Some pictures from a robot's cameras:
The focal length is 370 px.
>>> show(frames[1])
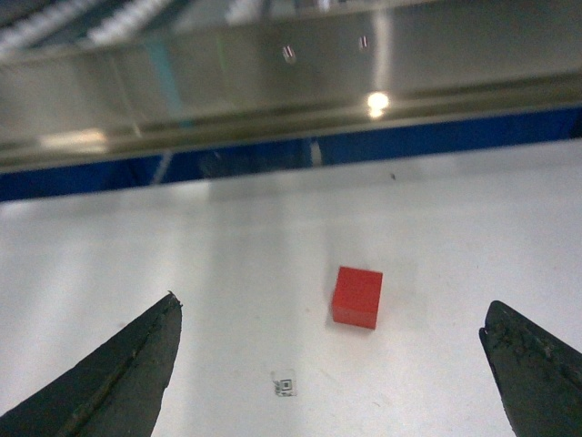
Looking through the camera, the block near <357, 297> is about 11.1 inches away.
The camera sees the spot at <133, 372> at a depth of 3.1 inches.
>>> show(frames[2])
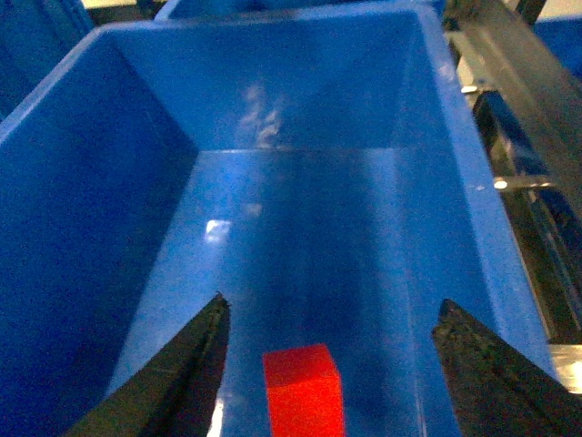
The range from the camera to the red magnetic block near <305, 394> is 6.7 inches.
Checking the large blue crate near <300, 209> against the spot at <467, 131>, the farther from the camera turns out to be the large blue crate near <300, 209>.
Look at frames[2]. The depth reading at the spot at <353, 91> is 16.0 inches.
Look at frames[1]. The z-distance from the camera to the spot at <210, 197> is 16.3 inches.
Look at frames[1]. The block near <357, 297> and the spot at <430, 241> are 4.2 inches apart.
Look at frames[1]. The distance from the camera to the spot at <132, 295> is 13.8 inches.
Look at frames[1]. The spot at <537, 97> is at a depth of 12.4 inches.
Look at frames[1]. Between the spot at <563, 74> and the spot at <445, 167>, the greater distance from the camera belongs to the spot at <445, 167>.
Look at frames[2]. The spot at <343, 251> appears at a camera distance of 14.9 inches.
